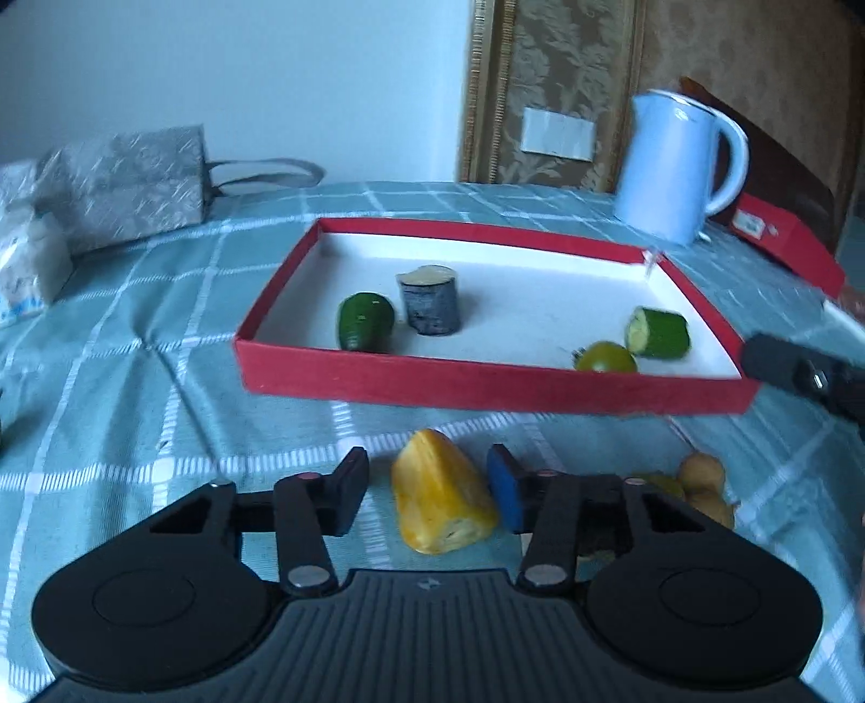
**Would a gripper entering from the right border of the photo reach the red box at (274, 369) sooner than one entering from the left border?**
no

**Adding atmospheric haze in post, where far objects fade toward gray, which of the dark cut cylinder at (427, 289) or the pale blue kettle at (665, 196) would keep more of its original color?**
the dark cut cylinder

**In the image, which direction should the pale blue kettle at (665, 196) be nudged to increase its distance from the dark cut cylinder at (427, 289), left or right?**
right

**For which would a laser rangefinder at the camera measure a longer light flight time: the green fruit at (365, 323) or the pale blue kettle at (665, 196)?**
the pale blue kettle

